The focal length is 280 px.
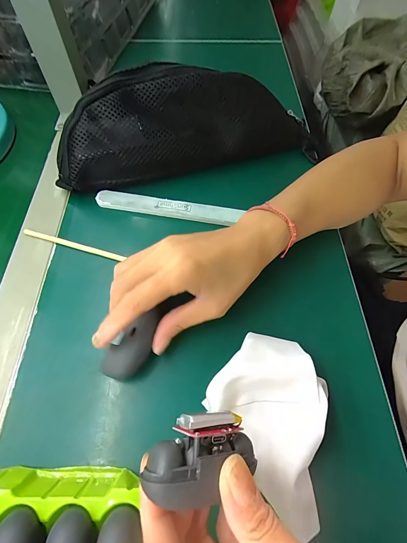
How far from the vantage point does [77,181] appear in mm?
297

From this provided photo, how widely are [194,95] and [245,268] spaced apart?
0.658 ft

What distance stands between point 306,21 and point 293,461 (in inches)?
73.71

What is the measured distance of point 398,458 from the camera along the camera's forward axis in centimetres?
20.3

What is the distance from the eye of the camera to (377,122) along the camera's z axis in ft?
3.068

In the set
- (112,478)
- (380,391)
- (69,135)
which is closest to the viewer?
(112,478)

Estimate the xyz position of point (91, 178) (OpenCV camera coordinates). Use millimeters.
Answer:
(-121, -101, 301)

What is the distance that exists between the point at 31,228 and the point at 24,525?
24.6 centimetres

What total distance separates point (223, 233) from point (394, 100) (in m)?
1.004

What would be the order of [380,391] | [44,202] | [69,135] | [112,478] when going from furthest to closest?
[44,202] > [69,135] > [380,391] > [112,478]

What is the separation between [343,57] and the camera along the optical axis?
3.187ft

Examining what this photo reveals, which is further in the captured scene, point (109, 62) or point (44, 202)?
point (109, 62)

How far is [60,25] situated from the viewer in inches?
12.28

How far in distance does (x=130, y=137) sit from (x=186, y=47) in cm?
35.3

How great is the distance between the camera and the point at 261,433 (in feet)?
0.649

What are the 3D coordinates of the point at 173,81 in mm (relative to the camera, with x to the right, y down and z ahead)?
(-30, -193, 283)

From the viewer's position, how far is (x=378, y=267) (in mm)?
935

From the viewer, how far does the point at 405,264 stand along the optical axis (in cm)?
90.2

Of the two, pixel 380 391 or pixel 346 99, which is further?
pixel 346 99

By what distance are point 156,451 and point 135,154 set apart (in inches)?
10.62

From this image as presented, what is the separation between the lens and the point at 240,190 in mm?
340

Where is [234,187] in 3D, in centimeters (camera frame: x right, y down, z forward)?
(3.8, -10.1, 33.8)

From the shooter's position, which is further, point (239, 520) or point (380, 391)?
point (380, 391)
